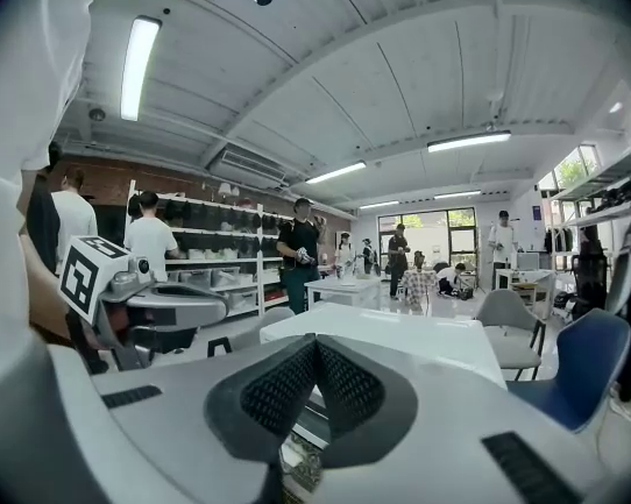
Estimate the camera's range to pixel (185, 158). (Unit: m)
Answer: 2.63
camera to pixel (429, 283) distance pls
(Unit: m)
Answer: 2.95
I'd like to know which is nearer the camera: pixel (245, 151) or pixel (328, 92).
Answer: pixel (328, 92)
